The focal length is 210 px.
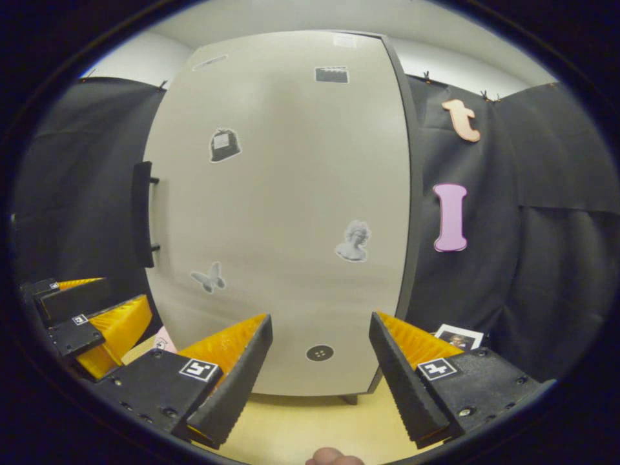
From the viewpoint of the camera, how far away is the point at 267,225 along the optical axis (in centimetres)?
24.0

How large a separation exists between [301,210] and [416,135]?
0.612 feet

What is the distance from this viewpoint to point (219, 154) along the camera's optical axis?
227 mm

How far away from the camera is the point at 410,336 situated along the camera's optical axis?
0.329 feet

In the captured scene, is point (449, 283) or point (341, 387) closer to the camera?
point (341, 387)

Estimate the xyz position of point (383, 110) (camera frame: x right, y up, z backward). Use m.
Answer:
(0.092, 0.178, -0.211)

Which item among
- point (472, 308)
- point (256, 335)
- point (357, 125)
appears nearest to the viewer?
point (256, 335)

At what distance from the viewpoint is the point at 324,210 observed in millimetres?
235

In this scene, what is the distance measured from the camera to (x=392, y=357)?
0.088 meters

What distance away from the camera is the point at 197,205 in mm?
239

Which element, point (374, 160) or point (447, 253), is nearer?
point (374, 160)

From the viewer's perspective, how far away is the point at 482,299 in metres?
0.660

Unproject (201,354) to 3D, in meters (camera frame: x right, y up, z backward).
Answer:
(-0.059, -0.073, -0.081)

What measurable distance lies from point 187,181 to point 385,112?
277 millimetres

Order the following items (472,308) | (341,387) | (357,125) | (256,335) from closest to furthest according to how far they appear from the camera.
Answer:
1. (256,335)
2. (357,125)
3. (341,387)
4. (472,308)

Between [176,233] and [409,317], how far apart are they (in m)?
0.874

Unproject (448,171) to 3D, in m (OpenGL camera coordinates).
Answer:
(0.589, 0.303, -0.709)

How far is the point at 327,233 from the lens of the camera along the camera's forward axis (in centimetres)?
23.9

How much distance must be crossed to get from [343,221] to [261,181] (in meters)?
0.109

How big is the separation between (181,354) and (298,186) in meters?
0.212

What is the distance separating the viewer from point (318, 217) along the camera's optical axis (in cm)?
23.6

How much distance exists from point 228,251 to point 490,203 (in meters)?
1.003
